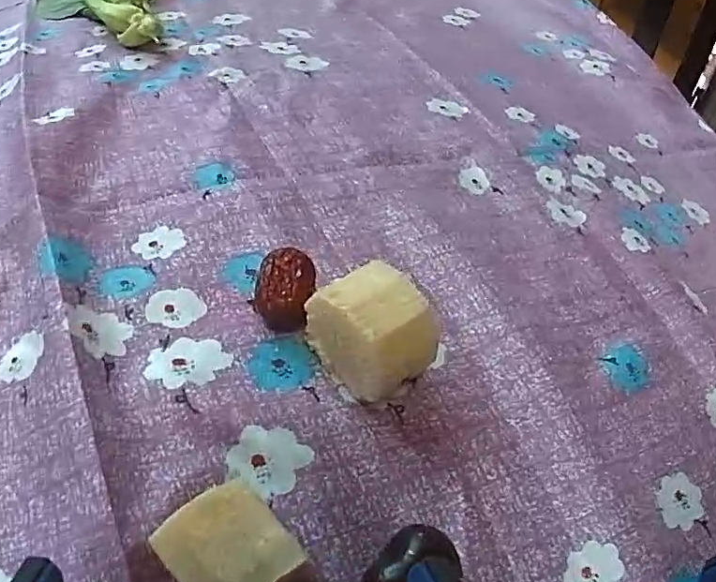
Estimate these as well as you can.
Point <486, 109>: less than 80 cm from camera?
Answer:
Yes.
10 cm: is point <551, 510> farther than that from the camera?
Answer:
Yes.
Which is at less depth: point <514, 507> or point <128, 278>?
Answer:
point <514, 507>
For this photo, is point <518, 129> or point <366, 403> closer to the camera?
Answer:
point <366, 403>
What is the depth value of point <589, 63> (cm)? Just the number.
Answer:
44.1
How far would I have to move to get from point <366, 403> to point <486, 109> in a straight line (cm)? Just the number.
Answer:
23.3
